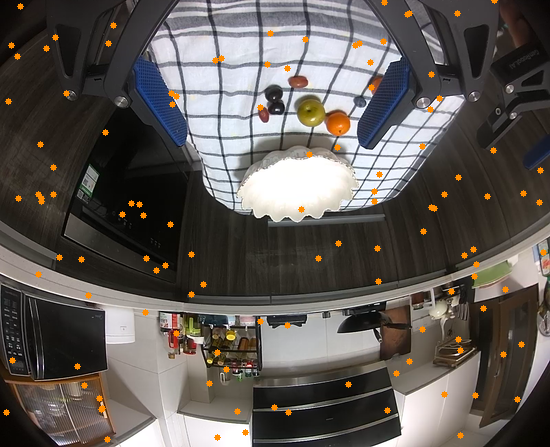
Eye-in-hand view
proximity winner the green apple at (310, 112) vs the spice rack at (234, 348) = green apple
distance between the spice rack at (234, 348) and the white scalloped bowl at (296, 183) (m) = 1.049
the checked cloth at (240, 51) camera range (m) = 0.233
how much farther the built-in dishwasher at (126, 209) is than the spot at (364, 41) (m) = 0.295
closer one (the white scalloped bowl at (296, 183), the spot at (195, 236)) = white scalloped bowl at (296, 183)
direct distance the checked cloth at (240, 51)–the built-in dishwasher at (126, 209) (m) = 0.511
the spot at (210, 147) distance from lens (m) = 0.413
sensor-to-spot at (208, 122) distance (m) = 0.353
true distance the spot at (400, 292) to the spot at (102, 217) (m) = 1.116
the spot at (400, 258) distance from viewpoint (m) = 0.867
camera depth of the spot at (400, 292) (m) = 0.775
